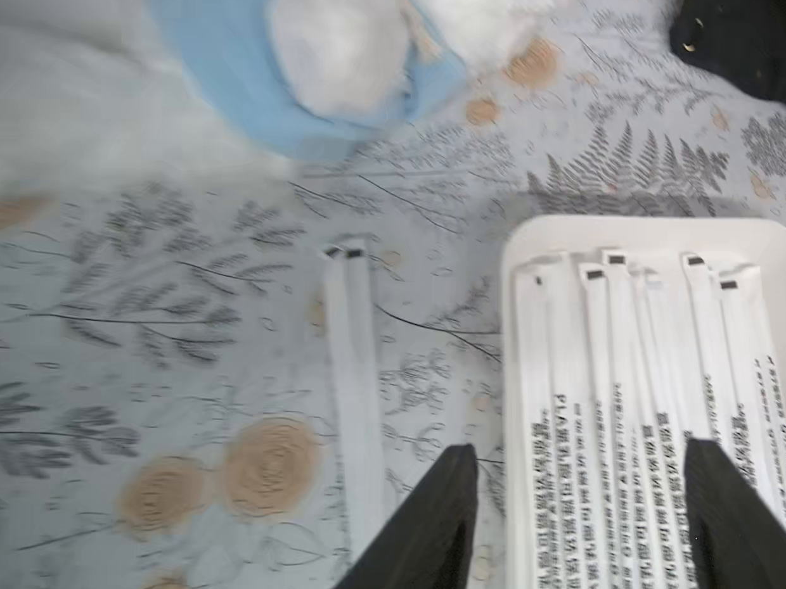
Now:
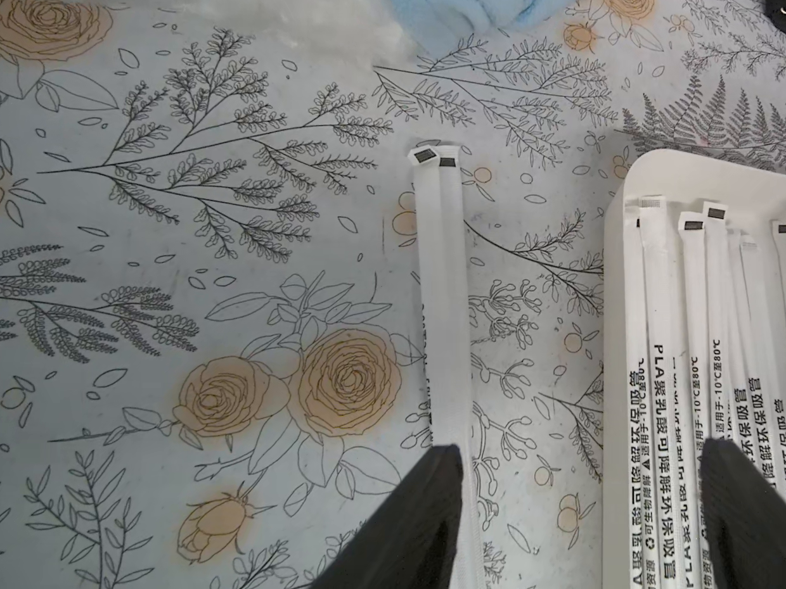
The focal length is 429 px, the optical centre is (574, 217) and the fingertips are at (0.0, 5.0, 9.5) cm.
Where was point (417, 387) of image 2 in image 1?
[334, 462]
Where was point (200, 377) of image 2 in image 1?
[141, 479]
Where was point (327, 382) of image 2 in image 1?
[252, 469]
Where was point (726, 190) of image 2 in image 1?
[617, 239]
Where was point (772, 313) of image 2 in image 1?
[681, 347]
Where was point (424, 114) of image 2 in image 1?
[335, 212]
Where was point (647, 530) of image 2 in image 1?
[554, 571]
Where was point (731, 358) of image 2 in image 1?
[638, 396]
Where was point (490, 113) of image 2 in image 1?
[396, 199]
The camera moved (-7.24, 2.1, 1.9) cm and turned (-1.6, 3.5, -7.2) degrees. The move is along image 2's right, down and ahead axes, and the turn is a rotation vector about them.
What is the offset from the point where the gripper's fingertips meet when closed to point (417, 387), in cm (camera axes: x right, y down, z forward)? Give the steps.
Match in image 1: (334, 462)
Lens distortion: small
Without the rotation = (334, 462) rotated by (1.6, -3.5, 7.2) degrees = (273, 421)
Shift in x = 273 - 417 = -144 px
Pixels from centre = 273 - 574 = -301 px
Depth = (focal length * move right - pixels from centre * move ahead) / shift = (429 * (-7.24) - (-301) * 1.9) / (-144) = (-3105.96 - (-571.9)) / (-144) = -2534.06 / (-144) = 17.6 cm
Right of the camera: about -6.4 cm
Down from the camera: about 6.5 cm
From the fingertips = (right, down, depth) - fingertips = (-6.4, 6.5, 17.6) - (0.0, 5.0, 9.5) = (-6.4, 1.5, 8.1) cm
Would the fingertips close on that exact spot? no
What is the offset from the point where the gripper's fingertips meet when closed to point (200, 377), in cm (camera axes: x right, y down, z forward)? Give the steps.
Match in image 1: (141, 479)
Lens distortion: small
Without the rotation = (141, 479) rotated by (1.6, -3.5, 7.2) degrees = (61, 420)
Shift in x = 61 - 200 = -139 px
Pixels from centre = 61 - 574 = -513 px
Depth = (focal length * move right - pixels from centre * move ahead) / shift = (429 * (-7.24) - (-513) * 1.9) / (-139) = (-3105.96 - (-974.7)) / (-139) = -2131.26 / (-139) = 15.3 cm
Right of the camera: about -13.4 cm
Down from the camera: about 5.4 cm
From the fingertips = (right, down, depth) - fingertips = (-13.4, 5.4, 15.3) - (0.0, 5.0, 9.5) = (-13.4, 0.4, 5.8) cm
Would the fingertips close on that exact spot? no
